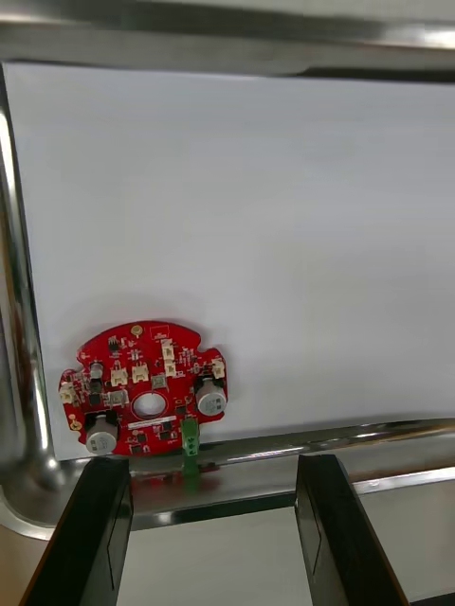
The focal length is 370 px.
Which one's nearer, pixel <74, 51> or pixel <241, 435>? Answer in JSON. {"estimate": "pixel <74, 51>"}
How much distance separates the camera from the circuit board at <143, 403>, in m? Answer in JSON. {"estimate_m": 0.212}
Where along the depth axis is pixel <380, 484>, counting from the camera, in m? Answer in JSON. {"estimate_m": 0.227}
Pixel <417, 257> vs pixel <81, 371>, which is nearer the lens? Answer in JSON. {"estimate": "pixel <81, 371>"}
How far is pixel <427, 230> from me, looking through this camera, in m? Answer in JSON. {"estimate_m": 0.226}
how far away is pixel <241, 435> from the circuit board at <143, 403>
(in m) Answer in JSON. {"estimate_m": 0.068}
